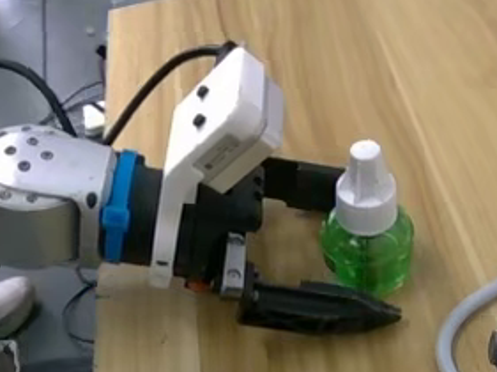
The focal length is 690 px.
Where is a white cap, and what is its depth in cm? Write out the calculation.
Location: (365, 188)
Opposite edges: (367, 140), (367, 234)
Size in the image = 234 - 140 = 94 px
Actual size ≈ 4.8 cm
Distance from the camera = focal length * actual size / size in the image = 690 * 4.8 / 94 = 35.2 cm
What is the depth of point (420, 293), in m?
0.367
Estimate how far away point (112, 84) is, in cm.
54.3
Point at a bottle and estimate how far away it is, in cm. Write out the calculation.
Location: (368, 232)
Opposite edges: (336, 206), (412, 230)
Size in the image = sqrt((412 - 336)^2 + (230 - 206)^2) = 80 px
Actual size ≈ 4.4 cm
Distance from the camera = focal length * actual size / size in the image = 690 * 4.4 / 80 = 38.0 cm
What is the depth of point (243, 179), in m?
0.343
